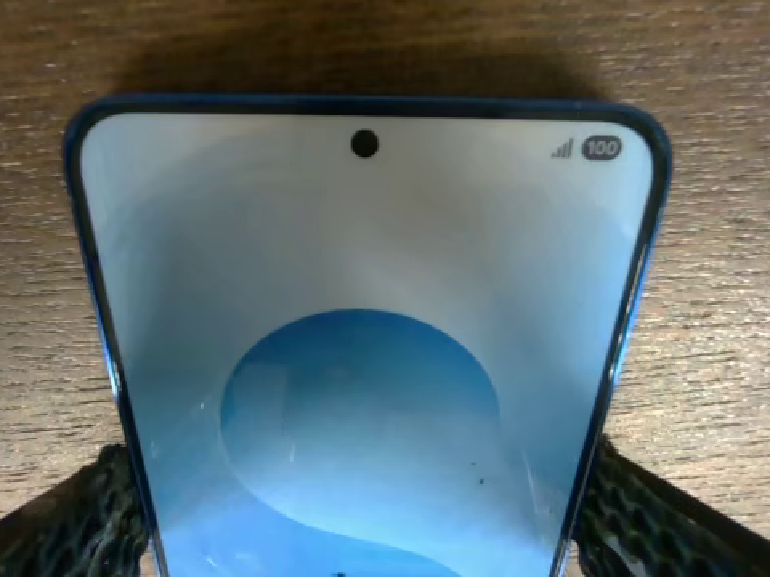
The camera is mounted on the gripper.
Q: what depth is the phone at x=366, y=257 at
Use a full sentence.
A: As far as I can tell, the phone at x=366, y=257 is 6.5 cm from the camera.
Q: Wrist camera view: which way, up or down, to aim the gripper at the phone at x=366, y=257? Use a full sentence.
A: To face the phone at x=366, y=257 head-on, the arm should shift in its camera frame up.
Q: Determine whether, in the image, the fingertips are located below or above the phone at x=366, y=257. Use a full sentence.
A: The fingertips appear below the phone at x=366, y=257 in the image.
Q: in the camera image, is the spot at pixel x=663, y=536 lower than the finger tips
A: Yes.
